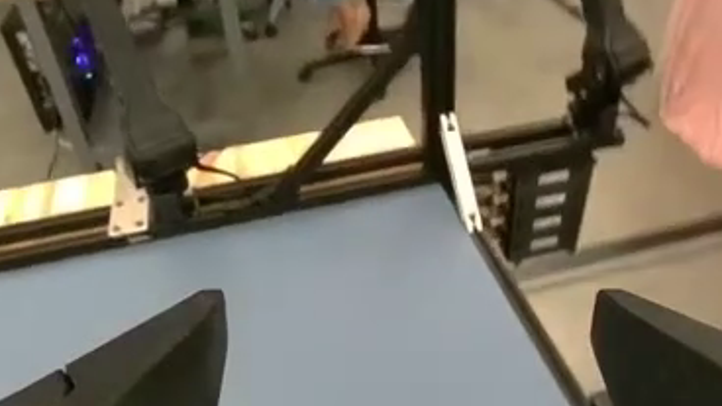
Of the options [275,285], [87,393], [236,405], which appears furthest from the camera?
[275,285]

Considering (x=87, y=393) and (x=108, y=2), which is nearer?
(x=87, y=393)

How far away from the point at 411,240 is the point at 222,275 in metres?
0.248

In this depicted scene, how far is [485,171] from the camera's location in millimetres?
931

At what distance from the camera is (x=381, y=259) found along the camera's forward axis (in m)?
0.813

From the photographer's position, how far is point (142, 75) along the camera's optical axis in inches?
29.69

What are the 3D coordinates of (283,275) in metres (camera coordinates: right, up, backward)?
(-0.098, -0.091, -0.799)

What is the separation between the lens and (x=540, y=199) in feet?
3.251

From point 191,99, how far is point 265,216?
192.1 centimetres

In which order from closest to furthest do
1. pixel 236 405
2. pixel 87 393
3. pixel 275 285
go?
pixel 87 393, pixel 236 405, pixel 275 285

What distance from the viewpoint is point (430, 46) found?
2.545ft

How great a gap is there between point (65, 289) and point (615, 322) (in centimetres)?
78.5

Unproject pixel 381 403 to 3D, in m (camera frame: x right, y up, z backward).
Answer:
(0.020, -0.203, -0.642)

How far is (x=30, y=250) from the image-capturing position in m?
0.801

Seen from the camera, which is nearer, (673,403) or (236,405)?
(673,403)

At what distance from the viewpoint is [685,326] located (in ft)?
0.292

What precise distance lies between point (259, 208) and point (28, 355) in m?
0.338

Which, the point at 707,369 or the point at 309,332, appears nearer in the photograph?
the point at 707,369

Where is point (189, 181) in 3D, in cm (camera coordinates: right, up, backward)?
(-24.9, 3.1, -91.4)

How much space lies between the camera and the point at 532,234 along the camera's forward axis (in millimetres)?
1029

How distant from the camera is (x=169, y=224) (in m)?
0.845

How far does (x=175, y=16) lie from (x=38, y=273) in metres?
2.717

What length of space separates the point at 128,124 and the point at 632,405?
2.420ft
